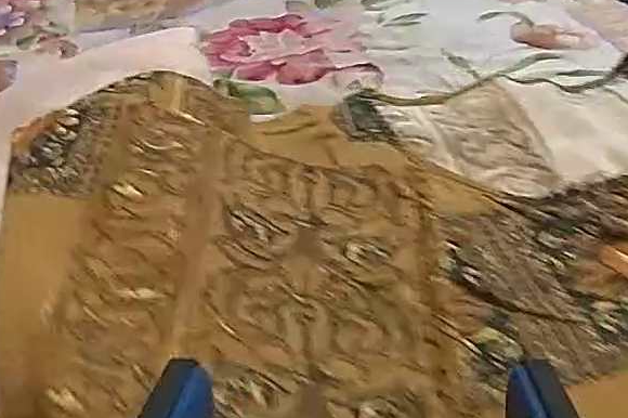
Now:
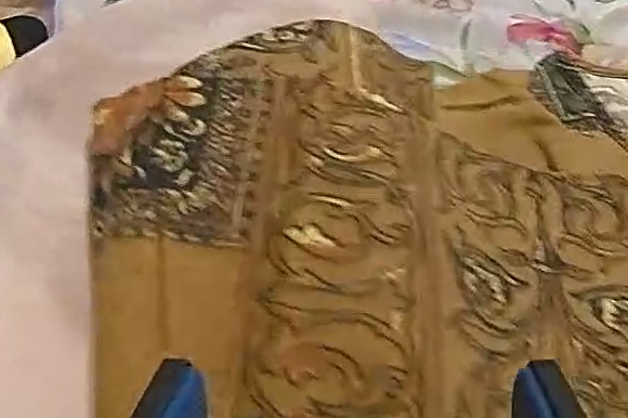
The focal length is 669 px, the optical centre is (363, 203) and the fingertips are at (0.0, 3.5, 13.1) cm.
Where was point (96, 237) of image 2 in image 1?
[5, 200]
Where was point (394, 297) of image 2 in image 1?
[174, 222]
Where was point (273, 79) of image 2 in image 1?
[120, 106]
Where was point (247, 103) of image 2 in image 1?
[102, 121]
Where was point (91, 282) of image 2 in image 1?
out of view
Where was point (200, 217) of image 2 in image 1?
[64, 182]
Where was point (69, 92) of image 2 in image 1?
[0, 128]
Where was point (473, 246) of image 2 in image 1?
[246, 205]
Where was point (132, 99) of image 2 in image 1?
[36, 124]
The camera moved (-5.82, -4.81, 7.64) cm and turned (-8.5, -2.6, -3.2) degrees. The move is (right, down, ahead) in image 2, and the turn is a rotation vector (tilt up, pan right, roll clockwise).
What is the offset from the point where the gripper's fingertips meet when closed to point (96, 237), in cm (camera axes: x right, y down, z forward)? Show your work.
Same point in image 1: (5, 200)
Lens distortion: significant, but it mostly cancels in the depth
Corrected for the turn = (5, 200) rotated by (8.5, 2.6, 3.2) degrees = (42, 82)
Parallax in y = 82 - 237 = -155 px
Pixels from centre = 82 - 203 = -121 px
Depth = (focal length * move down - pixels from centre * move ahead) / parallax = (669 * (-4.81) - (-121) * 7.64) / (-155) = (-3217.89 - (-924.44)) / (-155) = -2293.45 / (-155) = 14.8 cm
Right of the camera: about -6.3 cm
Down from the camera: about 0.8 cm
Offset = (right, down, depth) - fingertips = (-6.3, 0.8, 14.8) - (0.0, 3.5, 13.1) = (-6.3, -2.7, 1.7) cm
Would the fingertips close on that exact spot? no
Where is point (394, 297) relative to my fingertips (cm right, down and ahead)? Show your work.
Same point in image 1: (174, 222)
Lens distortion: small
Corrected for the turn = (174, 222) rotated by (8.5, 2.6, 3.2) degrees = (207, 113)
Parallax in x = 207 - 394 = -187 px
Pixels from centre = 207 - 363 = -156 px
Depth = (focal length * move right - pixels from centre * move ahead) / parallax = (669 * (-5.82) - (-156) * 7.64) / (-187) = (-3893.58 - (-1191.84)) / (-187) = -2701.74 / (-187) = 14.4 cm
Right of the camera = (x - centre x) * depth / focal length = (394 - 363) * 14.4 / 669 = 0.7 cm
Down from the camera = (y - centre y) * depth / focal length = (297 - 203) * 14.4 / 669 = 2.0 cm
Offset = (right, down, depth) - fingertips = (0.7, 2.0, 14.4) - (0.0, 3.5, 13.1) = (0.7, -1.5, 1.3) cm
Would the fingertips close on that exact spot? no
